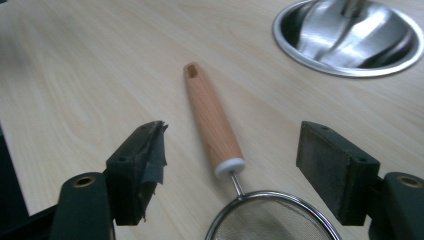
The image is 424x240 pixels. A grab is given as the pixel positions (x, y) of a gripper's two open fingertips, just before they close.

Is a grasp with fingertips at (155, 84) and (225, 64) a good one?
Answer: No

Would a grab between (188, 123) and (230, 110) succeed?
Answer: Yes

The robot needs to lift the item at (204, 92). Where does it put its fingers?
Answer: [[181, 122], [234, 106]]

